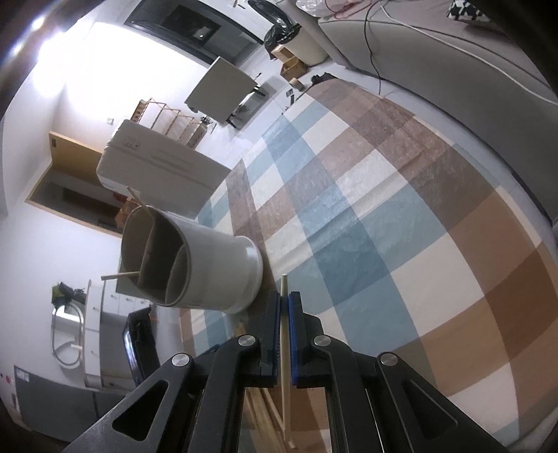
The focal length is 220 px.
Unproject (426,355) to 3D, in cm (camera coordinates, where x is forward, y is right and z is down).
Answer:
(12.7, 11.4, 9.1)

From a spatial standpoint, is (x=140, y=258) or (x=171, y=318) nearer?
(x=140, y=258)

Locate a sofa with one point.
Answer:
(450, 78)

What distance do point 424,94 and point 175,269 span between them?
75.4cm

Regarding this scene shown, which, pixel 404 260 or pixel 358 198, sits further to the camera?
pixel 358 198

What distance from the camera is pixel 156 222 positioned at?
224mm

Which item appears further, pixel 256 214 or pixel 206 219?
pixel 206 219

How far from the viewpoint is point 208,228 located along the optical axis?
25.6 centimetres

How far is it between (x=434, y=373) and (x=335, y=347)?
12.9cm

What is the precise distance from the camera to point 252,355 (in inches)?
2.87

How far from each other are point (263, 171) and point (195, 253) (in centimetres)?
20.6

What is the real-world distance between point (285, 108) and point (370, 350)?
4.213 feet

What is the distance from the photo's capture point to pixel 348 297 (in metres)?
0.195

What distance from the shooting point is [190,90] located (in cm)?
192.7

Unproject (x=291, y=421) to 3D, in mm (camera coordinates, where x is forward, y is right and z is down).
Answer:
(184, 8, 207)

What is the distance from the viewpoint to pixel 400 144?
0.193 meters

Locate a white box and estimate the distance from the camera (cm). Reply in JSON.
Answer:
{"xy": [157, 167], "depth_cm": 79.8}

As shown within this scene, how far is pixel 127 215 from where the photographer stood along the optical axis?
6.923 ft

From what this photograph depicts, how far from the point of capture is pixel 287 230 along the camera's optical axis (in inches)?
10.90
